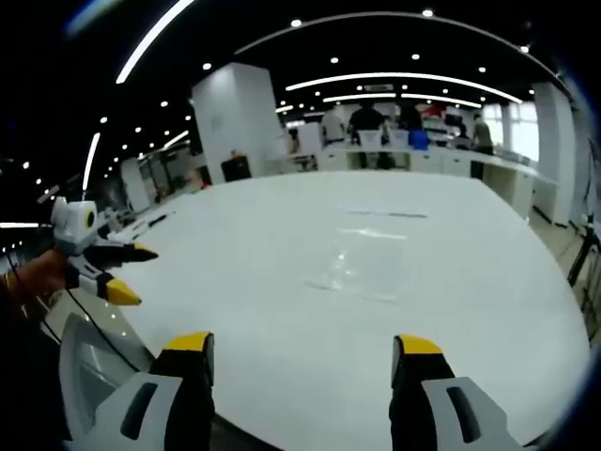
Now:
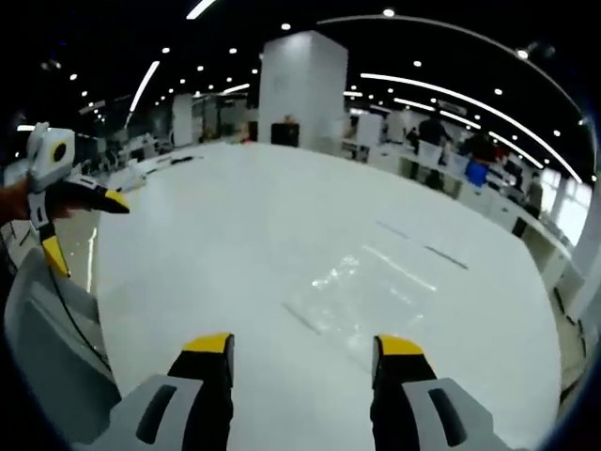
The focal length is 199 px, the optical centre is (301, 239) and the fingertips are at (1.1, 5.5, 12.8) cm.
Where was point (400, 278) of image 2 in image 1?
[380, 242]
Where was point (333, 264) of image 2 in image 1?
[323, 250]
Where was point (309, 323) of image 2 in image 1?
[326, 289]
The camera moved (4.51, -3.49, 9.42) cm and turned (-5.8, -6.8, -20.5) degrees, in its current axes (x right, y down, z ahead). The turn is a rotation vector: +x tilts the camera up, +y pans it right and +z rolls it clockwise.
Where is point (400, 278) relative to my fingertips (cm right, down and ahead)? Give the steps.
Match in image 1: (380, 242)
Lens distortion: too large to triangulate
Depth ≈ 30.6 cm
Right of the camera ≈ 16.9 cm
Down from the camera ≈ 6.7 cm
From the fingertips = (right, down, depth) - fingertips = (16.9, 6.7, 30.6) - (1.1, 5.5, 12.8) = (15.8, 1.2, 17.8) cm
Between the fingers? no
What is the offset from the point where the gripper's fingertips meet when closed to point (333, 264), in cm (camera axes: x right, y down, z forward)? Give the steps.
Match in image 1: (323, 250)
Lens distortion: small
Corrected for the turn = (323, 250) rotated by (5.8, 6.8, 20.5) degrees = (345, 242)
Shift in y = 242 - 264 = -22 px
Pixels from centre = 242 - 239 = 3 px
Depth = (focal length * move down - pixels from centre * move ahead) / shift = (199 * (-3.49) - 3 * 9.42) / (-22) = (-694.51 - 28.26) / (-22) = -722.77 / (-22) = 32.9 cm
Right of the camera = (x - centre x) * depth / focal length = (333 - 301) * 32.9 / 199 = 5.3 cm
Down from the camera = (y - centre y) * depth / focal length = (264 - 239) * 32.9 / 199 = 4.1 cm
From the fingertips = (right, down, depth) - fingertips = (5.3, 4.1, 32.9) - (1.1, 5.5, 12.8) = (4.2, -1.4, 20.1) cm
Between the fingers? no
